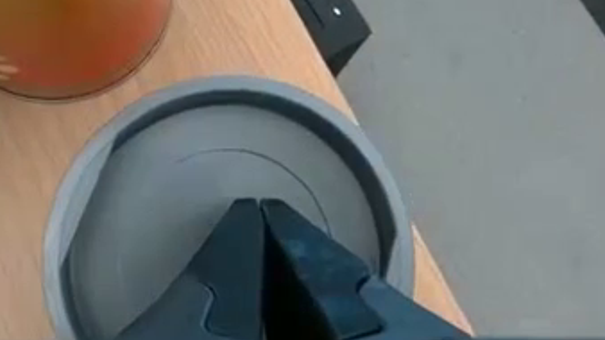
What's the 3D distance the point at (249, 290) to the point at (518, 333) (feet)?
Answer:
about 4.1 feet
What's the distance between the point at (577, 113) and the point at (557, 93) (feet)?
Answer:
about 0.2 feet
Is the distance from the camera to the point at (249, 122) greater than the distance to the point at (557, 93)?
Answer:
no
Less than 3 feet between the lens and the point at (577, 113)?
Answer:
no
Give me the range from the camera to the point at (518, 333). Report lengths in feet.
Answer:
about 4.0 feet
